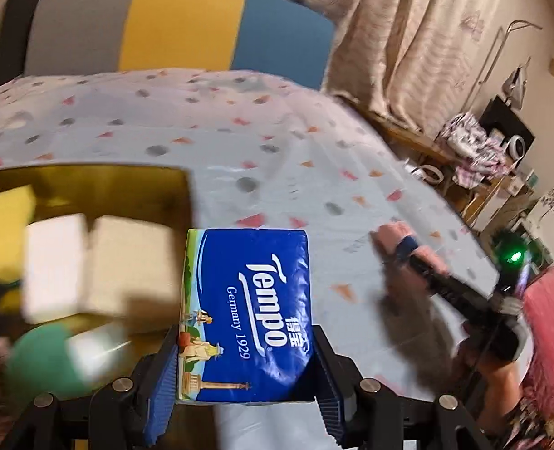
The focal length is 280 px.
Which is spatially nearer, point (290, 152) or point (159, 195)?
point (159, 195)

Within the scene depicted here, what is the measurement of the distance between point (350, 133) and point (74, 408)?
69.6 centimetres

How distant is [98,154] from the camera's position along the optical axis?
1.048 ft

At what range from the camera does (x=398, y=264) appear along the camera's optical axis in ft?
1.13

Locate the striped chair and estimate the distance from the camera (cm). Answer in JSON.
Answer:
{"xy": [179, 26], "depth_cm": 70.2}

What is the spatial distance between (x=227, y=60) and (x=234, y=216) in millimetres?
767

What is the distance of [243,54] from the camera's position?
83.0cm

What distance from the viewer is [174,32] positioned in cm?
70.8

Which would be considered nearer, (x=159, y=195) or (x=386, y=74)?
(x=159, y=195)

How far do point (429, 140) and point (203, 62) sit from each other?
44.67 inches

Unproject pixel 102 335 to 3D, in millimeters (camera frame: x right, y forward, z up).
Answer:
(-100, 128, -62)

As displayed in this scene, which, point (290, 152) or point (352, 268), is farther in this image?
point (290, 152)

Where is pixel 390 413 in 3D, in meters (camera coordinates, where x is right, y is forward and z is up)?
(0.033, 0.058, -0.049)

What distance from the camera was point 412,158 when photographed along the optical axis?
1142 mm

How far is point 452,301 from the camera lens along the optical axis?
0.22 m

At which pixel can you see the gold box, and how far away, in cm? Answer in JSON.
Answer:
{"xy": [70, 176], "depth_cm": 21.8}

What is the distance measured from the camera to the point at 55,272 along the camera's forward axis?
0.15 metres

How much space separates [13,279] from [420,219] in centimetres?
56.9

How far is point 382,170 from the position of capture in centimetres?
56.2
